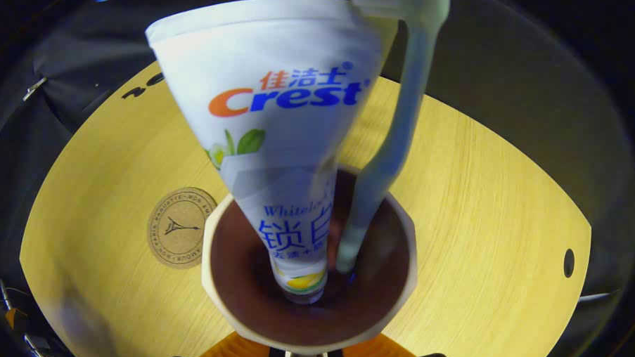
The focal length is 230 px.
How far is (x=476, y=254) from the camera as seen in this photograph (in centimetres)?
18.7

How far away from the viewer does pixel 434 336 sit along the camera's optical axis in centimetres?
14.5

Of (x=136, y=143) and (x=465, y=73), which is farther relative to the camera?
(x=136, y=143)

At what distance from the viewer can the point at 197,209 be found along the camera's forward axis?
0.680 ft

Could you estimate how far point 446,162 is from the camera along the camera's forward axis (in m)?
0.240

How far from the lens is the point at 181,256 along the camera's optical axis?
0.182 m

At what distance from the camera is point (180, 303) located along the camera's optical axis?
0.518 ft

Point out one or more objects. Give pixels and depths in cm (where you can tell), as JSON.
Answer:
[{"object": "coaster", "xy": [181, 227], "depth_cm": 19.7}, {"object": "toothbrush", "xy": [393, 139]}, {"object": "toothpaste", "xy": [266, 131]}]

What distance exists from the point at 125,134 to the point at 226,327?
35.9 cm

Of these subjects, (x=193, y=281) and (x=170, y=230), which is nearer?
(x=193, y=281)

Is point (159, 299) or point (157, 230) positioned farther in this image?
point (157, 230)

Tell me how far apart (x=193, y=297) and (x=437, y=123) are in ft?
1.214

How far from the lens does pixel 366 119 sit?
26.7 cm

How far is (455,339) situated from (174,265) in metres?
0.306

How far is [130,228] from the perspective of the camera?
194 mm

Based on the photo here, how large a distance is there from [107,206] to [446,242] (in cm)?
41.7

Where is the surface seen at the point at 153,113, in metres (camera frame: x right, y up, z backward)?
(-0.261, 0.133, -0.285)

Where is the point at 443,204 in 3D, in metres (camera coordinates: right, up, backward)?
(0.135, -0.027, -0.214)
